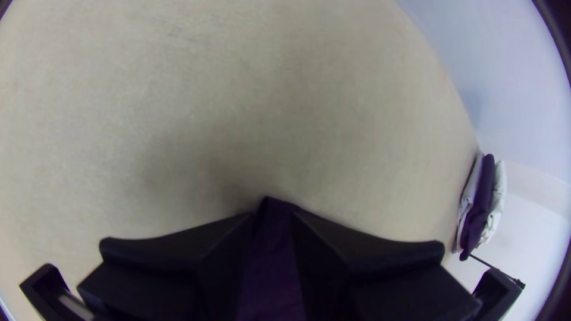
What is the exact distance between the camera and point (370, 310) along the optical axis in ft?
0.103

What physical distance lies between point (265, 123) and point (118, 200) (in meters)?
0.101

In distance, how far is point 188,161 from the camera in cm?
10.7

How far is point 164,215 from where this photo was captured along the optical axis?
0.108m

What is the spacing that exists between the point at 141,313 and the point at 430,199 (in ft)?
1.107

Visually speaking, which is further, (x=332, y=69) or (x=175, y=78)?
(x=332, y=69)

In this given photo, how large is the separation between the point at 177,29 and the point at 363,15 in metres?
0.144

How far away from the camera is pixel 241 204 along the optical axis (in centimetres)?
12.5

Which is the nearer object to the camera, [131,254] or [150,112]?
[131,254]

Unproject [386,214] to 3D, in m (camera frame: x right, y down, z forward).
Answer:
(0.123, 0.053, 0.189)

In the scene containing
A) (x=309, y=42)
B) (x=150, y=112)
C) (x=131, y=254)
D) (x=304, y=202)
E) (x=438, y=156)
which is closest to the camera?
(x=131, y=254)

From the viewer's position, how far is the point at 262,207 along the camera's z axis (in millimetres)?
131

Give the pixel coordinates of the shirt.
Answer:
(270, 279)

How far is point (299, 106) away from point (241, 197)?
0.219ft

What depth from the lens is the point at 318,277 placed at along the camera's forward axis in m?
0.063

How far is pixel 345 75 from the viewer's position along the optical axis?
13.1 centimetres

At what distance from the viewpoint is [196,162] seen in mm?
109

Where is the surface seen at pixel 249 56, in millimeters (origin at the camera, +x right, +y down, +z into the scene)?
(-12, -62, 105)
